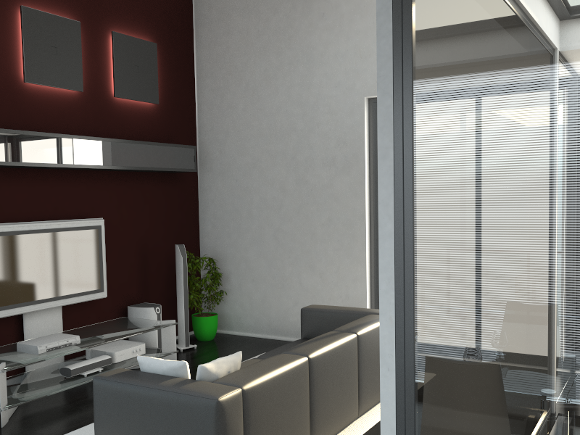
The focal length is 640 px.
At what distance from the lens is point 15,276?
549 centimetres

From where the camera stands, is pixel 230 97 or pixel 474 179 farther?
pixel 230 97

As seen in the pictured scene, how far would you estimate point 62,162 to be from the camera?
19.1ft

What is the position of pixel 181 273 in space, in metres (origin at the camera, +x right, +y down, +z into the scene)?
(-1.19, 0.62, 7.02)

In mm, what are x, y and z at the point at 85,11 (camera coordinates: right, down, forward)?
(-2046, -2058, 6451)

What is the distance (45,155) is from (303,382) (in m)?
3.22

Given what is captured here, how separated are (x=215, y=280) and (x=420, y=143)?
19.3 ft

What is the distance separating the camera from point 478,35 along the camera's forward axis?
5.89 ft

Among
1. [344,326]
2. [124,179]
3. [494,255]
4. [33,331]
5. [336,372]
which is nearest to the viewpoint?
[494,255]

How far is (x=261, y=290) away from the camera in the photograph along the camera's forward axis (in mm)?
7603

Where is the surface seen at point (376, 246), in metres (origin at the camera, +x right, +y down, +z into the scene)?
(0.93, 0.31, 6.96)

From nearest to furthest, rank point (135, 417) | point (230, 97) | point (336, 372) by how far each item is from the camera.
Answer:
point (135, 417)
point (336, 372)
point (230, 97)

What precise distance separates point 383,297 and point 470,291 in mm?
260

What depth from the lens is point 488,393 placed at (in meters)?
1.82

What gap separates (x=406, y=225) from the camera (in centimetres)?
191

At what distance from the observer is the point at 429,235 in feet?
6.18

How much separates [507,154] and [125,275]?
5.71 m

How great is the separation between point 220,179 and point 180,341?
2.02 meters

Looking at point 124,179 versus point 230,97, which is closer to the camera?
point 124,179

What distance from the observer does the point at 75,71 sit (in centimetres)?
627

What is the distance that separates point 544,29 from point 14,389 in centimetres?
492

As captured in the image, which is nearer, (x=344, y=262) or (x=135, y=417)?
(x=135, y=417)

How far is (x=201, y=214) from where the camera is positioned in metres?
8.00
